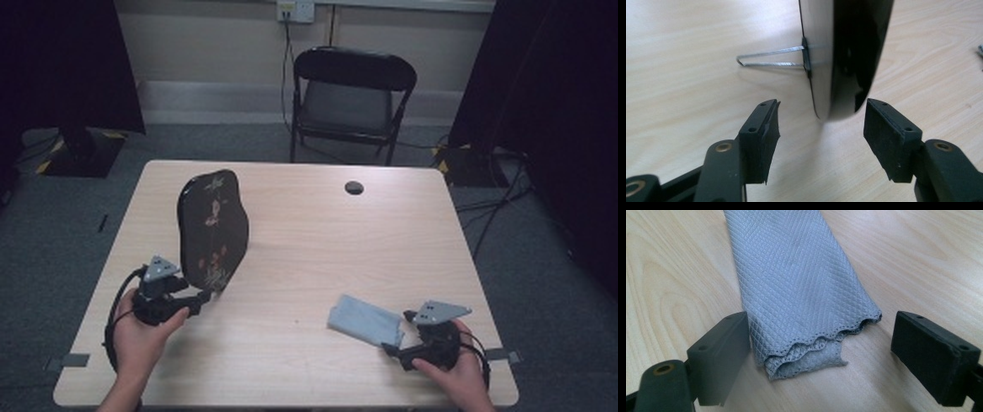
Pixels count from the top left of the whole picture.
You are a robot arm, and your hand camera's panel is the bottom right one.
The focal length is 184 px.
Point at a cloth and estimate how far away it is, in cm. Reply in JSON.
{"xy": [794, 273], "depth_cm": 11.5}
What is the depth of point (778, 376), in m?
0.09
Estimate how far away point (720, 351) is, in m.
0.06
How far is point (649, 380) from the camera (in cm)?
5.1
